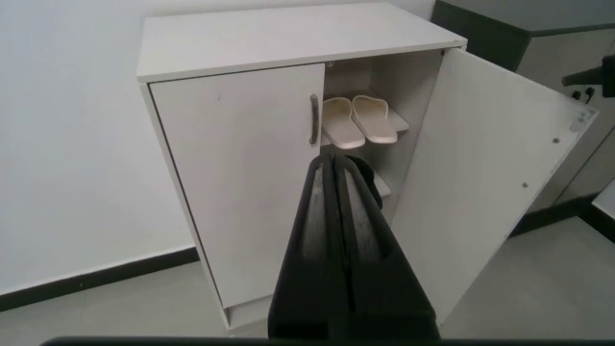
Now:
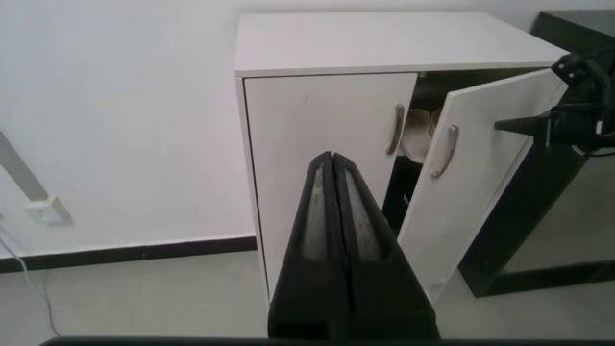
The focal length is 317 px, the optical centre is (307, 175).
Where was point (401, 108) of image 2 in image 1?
[315, 98]
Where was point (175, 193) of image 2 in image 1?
[106, 213]
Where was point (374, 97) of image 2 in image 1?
[287, 90]
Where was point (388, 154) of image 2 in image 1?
[312, 144]
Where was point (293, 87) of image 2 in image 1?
[203, 88]
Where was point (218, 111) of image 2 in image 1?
[140, 122]
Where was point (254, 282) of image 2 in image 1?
[207, 292]
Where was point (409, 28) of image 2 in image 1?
[318, 22]
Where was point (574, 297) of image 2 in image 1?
[502, 253]
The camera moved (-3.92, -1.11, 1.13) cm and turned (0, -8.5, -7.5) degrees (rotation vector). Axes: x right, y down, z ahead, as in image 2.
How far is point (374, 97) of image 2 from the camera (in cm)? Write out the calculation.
In image 1: (287, 90)
Lens distortion: small
Without the rotation = (287, 90) rotated by (0, 8.5, 7.5) degrees = (345, 91)
Disparity in x = 345 - 374 = -29 px
Pixels from centre = 345 - 307 = 38 px
Depth = (focal length × move right - pixels from centre × move ahead) / disparity = (317 × (-3.92) - 38 × 1.13) / (-29) = (-1242.64 - 42.94) / (-29) = -1285.58 / (-29) = 44.3 cm
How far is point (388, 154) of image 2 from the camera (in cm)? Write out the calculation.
In image 1: (312, 144)
Lens distortion: small
Without the rotation = (312, 144) rotated by (0, 8.5, 7.5) degrees = (363, 148)
Disparity in x = 363 - 388 = -25 px
Pixels from centre = 363 - 307 = 56 px
Depth = (focal length × move right - pixels from centre × move ahead) / disparity = (317 × (-3.92) - 56 × 1.13) / (-25) = (-1242.64 - 63.28) / (-25) = -1305.92 / (-25) = 52.2 cm
